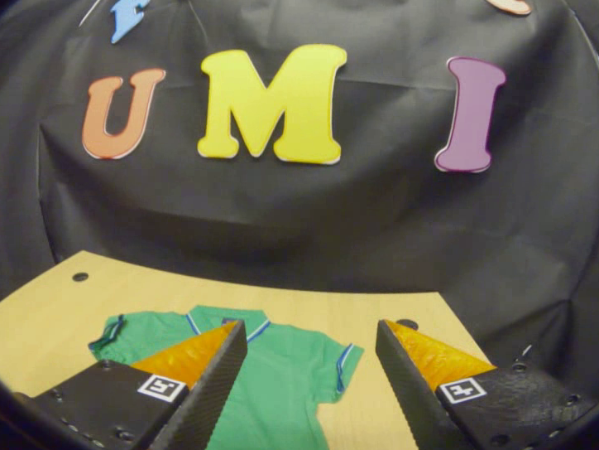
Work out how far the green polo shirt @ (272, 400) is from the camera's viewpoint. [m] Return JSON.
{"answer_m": 0.317}

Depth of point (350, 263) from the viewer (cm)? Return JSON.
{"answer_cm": 66.9}

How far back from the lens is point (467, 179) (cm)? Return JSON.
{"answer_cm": 52.6}

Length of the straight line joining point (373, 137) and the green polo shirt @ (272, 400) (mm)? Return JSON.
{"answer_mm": 595}

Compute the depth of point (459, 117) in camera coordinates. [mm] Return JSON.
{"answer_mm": 468}

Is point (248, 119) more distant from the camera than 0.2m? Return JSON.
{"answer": true}

